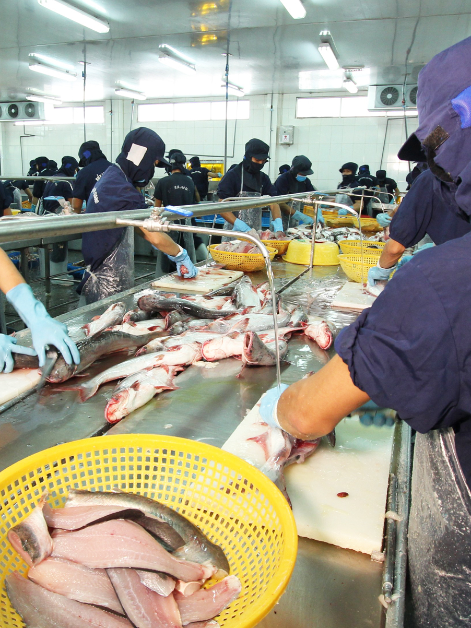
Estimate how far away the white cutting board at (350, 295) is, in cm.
391.8
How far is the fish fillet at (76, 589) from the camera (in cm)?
110.1
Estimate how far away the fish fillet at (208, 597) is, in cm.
107.4
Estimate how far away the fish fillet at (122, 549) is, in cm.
114.0
